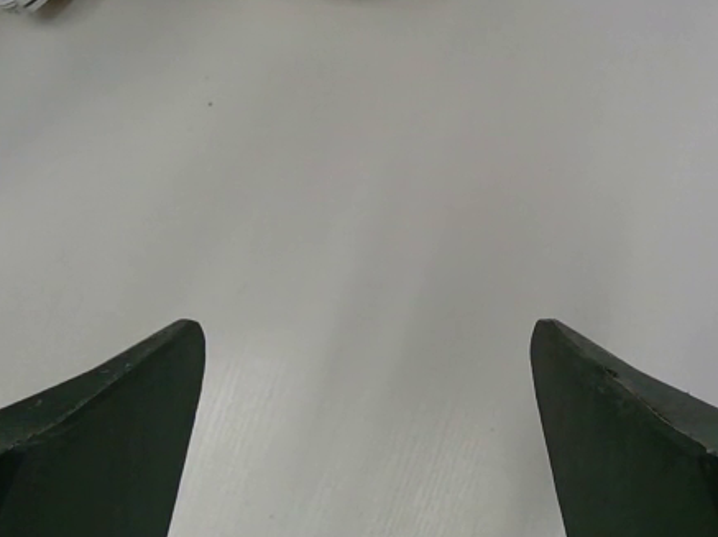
How far back from the lens is the surface at (35, 334)? Tell me briefly.
Answer:
The depth at the surface at (35, 334) is 45.0 centimeters.
quick q: the surface at (603, 235) under 46 centimeters from the cam?
Answer:
Yep.
Checking: how far is the surface at (459, 46) from my camera right now? Use a full sentence.
Answer:
The estimated depth of the surface at (459, 46) from the camera is 40.5 centimeters.
Determine whether the surface at (574, 197) is positioned at a distance of less than 20 centimeters from the camera.
Answer:
Nope.
Ranking the surface at (48, 28) and the surface at (335, 191) by distance from the camera, which comes out farther? Use a full sentence.
Answer:
Depth comparison of the surface at (48, 28) and the surface at (335, 191): the farther is the surface at (48, 28).
So how far is the surface at (603, 235) from the surface at (459, 46)? Use a full sentence.
Answer:
The distance separating the surface at (603, 235) and the surface at (459, 46) is roughly 15.5 centimeters.
